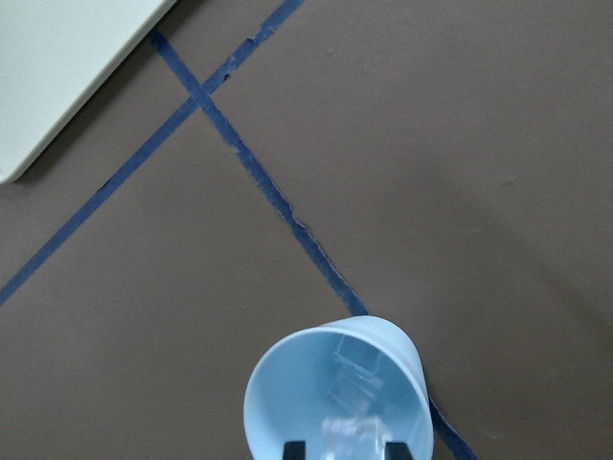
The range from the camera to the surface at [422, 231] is 0.244 m.
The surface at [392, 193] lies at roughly 0.249 m from the camera.
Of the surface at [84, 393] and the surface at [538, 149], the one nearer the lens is the surface at [538, 149].
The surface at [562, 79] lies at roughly 0.223 m from the camera.
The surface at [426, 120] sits 0.243 m from the camera.
